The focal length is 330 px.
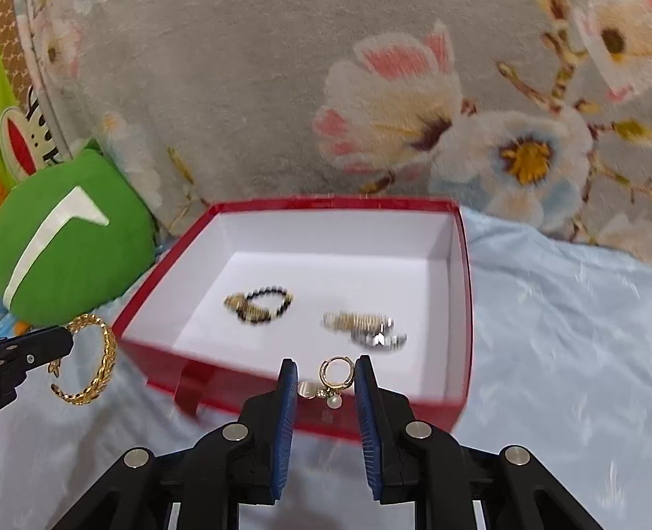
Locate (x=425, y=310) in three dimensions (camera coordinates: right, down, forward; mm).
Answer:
(111, 50, 350)

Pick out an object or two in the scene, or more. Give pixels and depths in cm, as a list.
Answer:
- box (465,304): 25.6 cm

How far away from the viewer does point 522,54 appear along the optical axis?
9.53 inches

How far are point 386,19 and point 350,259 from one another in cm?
30.4

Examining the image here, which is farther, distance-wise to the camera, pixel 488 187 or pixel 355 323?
pixel 488 187

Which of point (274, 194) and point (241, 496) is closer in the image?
point (241, 496)

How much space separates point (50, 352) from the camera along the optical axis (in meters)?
0.140

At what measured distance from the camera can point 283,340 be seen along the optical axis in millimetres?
350

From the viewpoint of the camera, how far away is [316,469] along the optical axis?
0.232 metres

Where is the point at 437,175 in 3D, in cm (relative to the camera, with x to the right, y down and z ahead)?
(13.9, -11.4, 38.6)

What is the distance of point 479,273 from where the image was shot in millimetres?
368

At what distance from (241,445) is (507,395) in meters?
0.284

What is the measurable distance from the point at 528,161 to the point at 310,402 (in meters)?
0.353

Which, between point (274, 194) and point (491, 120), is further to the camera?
point (274, 194)

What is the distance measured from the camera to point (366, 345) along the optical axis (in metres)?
0.325

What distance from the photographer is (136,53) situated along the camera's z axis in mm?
327

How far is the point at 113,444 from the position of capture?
0.251 meters

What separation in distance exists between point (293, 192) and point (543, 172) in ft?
1.125
